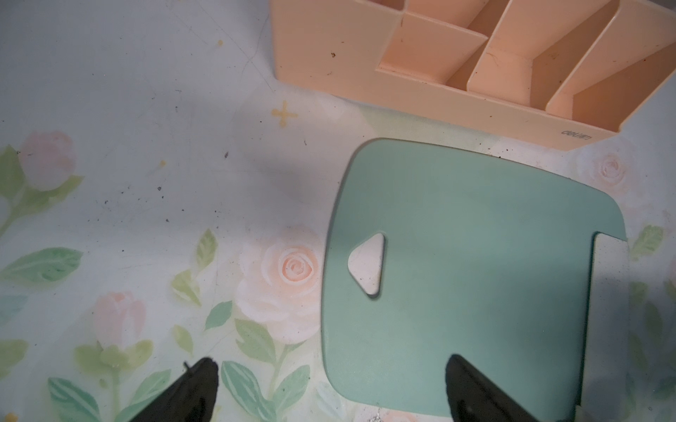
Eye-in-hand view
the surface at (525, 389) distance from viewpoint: 9.6 in.
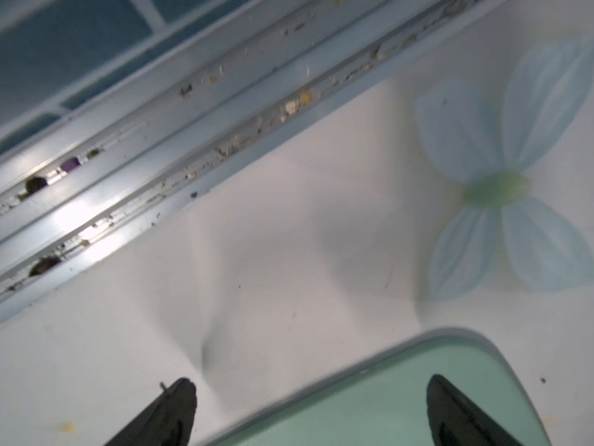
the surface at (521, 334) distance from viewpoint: 4.6 in.
